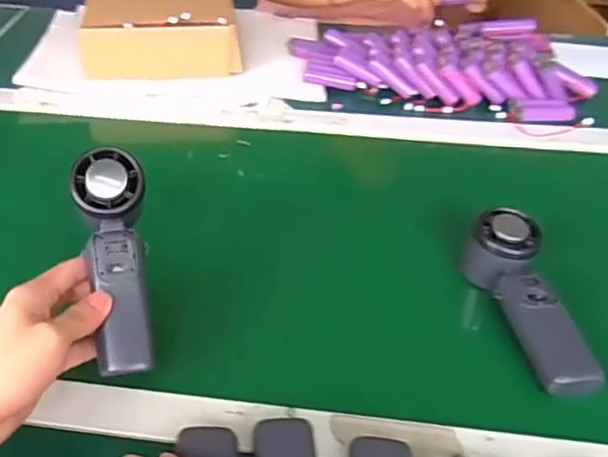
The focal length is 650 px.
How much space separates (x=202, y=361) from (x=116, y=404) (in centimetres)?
21.6

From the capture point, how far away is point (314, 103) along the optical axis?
82.3 centimetres

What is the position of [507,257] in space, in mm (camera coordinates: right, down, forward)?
(167, 25, 568)

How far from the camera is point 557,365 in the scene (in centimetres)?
50.5

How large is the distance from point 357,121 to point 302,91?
0.316 feet

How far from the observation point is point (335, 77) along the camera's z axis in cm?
84.4

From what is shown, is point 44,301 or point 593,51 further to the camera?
point 593,51

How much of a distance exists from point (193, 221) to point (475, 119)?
37.2 centimetres

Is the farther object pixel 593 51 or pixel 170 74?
pixel 593 51

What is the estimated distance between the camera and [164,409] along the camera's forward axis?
18.43 inches

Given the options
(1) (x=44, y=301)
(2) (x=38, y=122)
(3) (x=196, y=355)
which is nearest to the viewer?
(1) (x=44, y=301)

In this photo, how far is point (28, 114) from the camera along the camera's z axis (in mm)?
790

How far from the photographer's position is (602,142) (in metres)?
0.807

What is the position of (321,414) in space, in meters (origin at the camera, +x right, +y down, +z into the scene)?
(0.012, 0.133, 0.466)

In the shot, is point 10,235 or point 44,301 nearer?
point 44,301

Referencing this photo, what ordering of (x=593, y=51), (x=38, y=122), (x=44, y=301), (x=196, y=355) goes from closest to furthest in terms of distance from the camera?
(x=44, y=301) < (x=196, y=355) < (x=38, y=122) < (x=593, y=51)

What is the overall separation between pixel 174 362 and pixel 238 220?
0.168 metres

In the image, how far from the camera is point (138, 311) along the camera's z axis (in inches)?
18.08

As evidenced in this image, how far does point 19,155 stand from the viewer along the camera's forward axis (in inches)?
31.56

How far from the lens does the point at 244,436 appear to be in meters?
0.441

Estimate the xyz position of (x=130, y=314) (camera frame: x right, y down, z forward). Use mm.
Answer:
(-126, 62, 456)

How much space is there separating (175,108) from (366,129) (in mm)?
234

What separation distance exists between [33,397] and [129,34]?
1.757 ft
